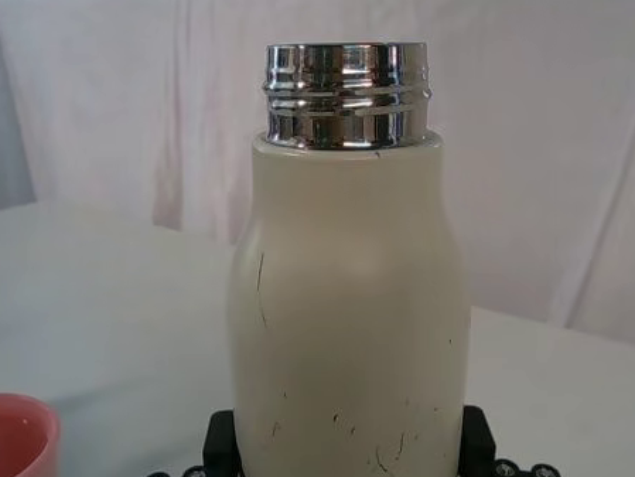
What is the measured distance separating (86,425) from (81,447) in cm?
2.1

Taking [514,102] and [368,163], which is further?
[514,102]

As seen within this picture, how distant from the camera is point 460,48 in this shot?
53.1 centimetres

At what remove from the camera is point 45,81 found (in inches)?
33.57

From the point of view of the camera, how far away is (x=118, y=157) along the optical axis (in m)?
0.814

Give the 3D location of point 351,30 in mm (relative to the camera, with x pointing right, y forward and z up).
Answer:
(36, 589, 219)

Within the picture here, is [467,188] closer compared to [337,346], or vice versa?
[337,346]

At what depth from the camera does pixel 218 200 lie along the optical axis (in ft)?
2.411

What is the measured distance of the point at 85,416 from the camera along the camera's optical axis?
35.3 centimetres

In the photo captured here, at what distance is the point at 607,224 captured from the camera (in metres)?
0.493

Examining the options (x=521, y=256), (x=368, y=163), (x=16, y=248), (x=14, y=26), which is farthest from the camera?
(x=14, y=26)

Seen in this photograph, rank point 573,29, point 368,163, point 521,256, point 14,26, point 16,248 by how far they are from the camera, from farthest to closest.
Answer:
point 14,26, point 16,248, point 521,256, point 573,29, point 368,163

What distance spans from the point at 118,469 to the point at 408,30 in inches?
18.25

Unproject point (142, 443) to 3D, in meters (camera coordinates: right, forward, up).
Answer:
(-0.104, 0.329, -0.122)

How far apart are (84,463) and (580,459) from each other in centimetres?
29.1

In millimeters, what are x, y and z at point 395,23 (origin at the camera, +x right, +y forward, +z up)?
(79, 562, 217)

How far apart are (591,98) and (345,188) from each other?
44.4cm

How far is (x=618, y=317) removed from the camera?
1.656 feet

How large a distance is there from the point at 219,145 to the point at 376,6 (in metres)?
0.262

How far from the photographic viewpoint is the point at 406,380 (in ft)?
0.421

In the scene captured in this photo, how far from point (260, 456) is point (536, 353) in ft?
1.212

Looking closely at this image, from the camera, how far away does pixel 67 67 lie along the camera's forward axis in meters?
0.822

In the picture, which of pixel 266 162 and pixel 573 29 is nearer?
pixel 266 162
